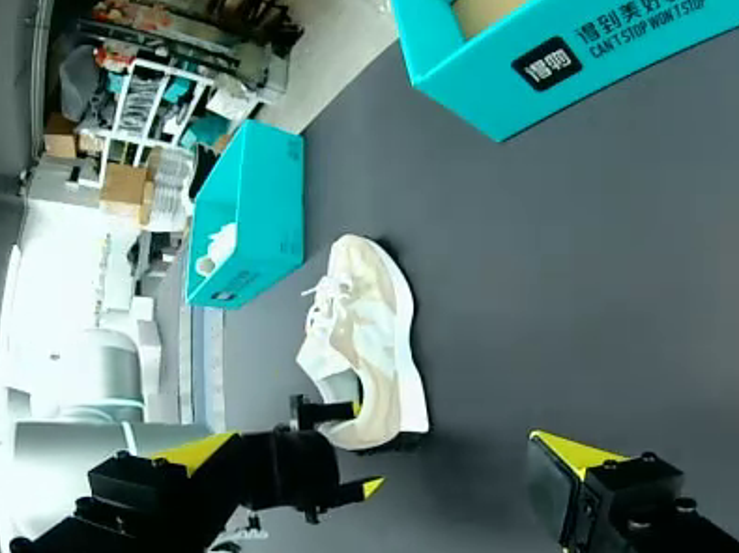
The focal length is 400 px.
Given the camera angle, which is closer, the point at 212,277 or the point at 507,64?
the point at 507,64

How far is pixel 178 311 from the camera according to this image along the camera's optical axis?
64.83 inches

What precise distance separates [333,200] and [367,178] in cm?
9.2

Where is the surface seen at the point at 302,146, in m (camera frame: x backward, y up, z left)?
(-0.810, 0.282, 0.147)

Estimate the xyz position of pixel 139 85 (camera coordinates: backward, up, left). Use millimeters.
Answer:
(-2849, 1777, 2120)

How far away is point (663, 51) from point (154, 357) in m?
2.329

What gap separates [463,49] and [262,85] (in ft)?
10.859

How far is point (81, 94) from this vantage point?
99.16 inches

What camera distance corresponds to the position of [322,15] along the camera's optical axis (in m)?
2.956

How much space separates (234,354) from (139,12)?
10.813ft

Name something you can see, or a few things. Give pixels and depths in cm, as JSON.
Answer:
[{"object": "shoe", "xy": [371, 329], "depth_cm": 44.8}, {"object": "shoebox", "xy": [567, 43], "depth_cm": 27.0}]

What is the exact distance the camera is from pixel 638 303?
0.276 meters

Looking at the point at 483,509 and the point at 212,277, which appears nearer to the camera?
the point at 483,509

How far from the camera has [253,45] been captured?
3.068 m

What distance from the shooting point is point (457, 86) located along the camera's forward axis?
333 millimetres

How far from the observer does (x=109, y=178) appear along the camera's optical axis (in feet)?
8.035

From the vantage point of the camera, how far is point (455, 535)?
0.375 m

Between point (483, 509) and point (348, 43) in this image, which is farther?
point (348, 43)
